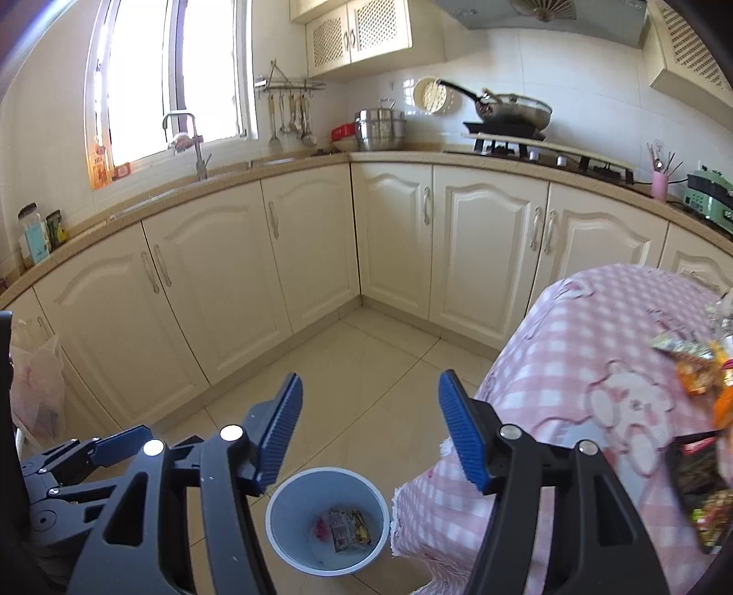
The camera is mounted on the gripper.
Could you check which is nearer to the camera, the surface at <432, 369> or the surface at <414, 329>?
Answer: surface at <432, 369>
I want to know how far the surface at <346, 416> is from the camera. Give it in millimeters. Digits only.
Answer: 950
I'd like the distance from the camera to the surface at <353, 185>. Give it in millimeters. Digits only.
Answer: 1179
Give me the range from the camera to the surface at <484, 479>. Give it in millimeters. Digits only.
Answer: 64
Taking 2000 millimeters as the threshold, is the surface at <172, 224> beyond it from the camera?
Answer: no
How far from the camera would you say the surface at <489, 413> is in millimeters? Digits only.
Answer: 87
